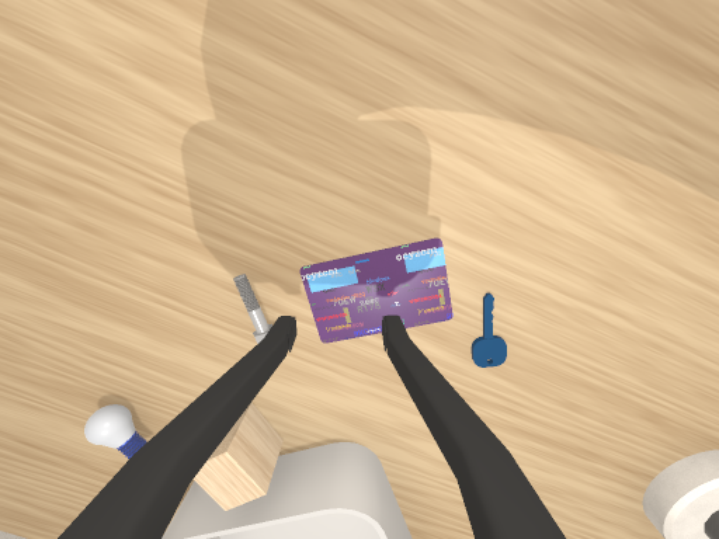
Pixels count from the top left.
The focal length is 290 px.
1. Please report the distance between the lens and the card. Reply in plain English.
That's 17.9 cm.
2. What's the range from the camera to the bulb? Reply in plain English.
About 19.5 cm from the camera.
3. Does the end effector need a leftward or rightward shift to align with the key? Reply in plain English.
That's right.
